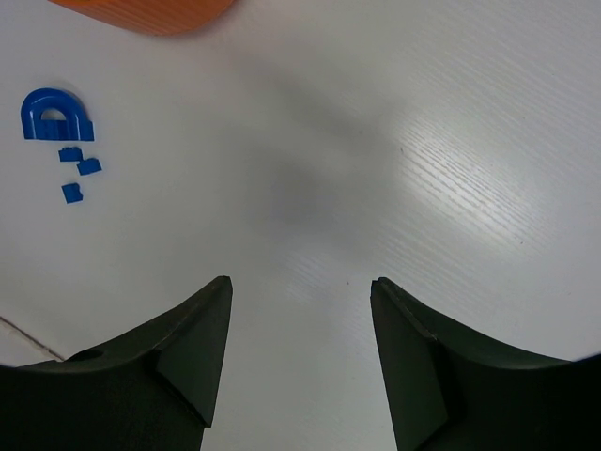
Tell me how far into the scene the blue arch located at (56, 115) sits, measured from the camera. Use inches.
about 11.7 inches
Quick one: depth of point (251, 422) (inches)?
about 13.5 inches
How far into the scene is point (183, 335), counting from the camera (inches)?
about 3.5 inches
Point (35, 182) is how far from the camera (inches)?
about 12.5 inches
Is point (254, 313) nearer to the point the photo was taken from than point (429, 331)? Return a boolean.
false
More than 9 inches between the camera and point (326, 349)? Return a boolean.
true
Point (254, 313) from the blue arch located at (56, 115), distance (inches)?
about 9.0 inches
